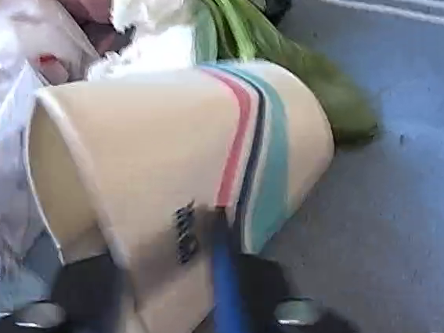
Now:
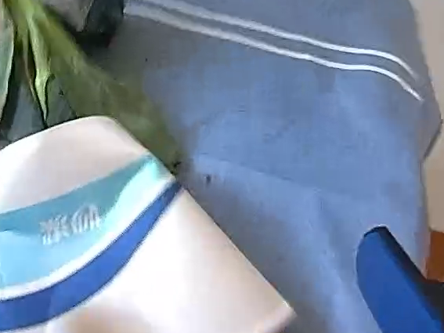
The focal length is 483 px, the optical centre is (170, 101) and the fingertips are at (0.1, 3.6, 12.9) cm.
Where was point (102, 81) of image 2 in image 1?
[302, 54]
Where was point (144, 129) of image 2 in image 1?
[343, 98]
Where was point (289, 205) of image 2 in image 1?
out of view
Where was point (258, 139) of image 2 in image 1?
[434, 99]
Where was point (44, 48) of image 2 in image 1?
[245, 27]
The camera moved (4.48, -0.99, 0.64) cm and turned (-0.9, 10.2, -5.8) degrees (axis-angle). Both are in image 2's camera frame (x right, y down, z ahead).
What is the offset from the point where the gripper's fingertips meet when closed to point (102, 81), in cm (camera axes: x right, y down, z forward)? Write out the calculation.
Match in image 1: (302, 54)
Lens distortion: small
With the camera's turn undone = (302, 54) rotated by (0.9, -10.2, 5.8) degrees = (218, 57)
Shift in x = 218 − 102 = 116 px
Pixels from centre = 218 − 170 = 48 px
Depth = (focal length × move right − pixels from centre × move ahead) ÷ shift = (483 × 4.48 − 48 × 0.64) ÷ 116 = (2163.84 − 30.72) ÷ 116 = 2133.12 ÷ 116 = 18.4 cm
Right of the camera = (x − centre x) × depth ÷ focal length = (102 − 170) × 18.4 ÷ 483 = -2.6 cm
Down from the camera = (y − centre y) × depth ÷ focal length = (81 − 101) × 18.4 ÷ 483 = -0.8 cm
Offset = (right, down, depth) − fingertips = (-2.6, -0.8, 18.4) − (0.1, 3.6, 12.9) = (-2.7, -4.4, 5.5) cm
Between the fingers? no
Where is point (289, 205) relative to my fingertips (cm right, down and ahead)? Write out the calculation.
Match in image 1: out of view, so can't triangulate
Depth by eye ≈ 18.5 cm
Right of the camera ≈ 4.7 cm
Down from the camera ≈ 4.1 cm
Offset = (right, down, depth) − fingertips = (4.7, 4.1, 18.5) − (0.1, 3.6, 12.9) = (4.6, 0.5, 5.6) cm
Between the fingers? no
